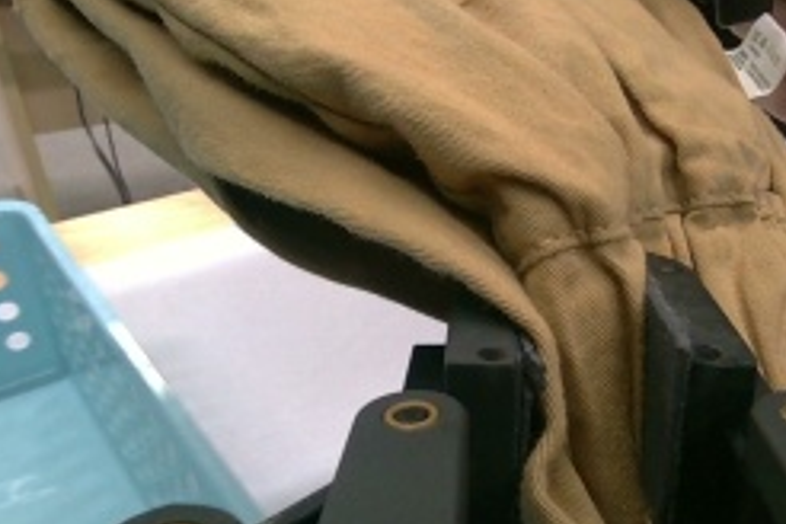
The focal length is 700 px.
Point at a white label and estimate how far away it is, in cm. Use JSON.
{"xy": [765, 52], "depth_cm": 24.1}
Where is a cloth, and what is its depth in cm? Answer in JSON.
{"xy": [509, 158], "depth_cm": 9.6}
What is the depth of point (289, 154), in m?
0.094
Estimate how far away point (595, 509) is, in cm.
9.7
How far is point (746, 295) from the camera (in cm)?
12.7
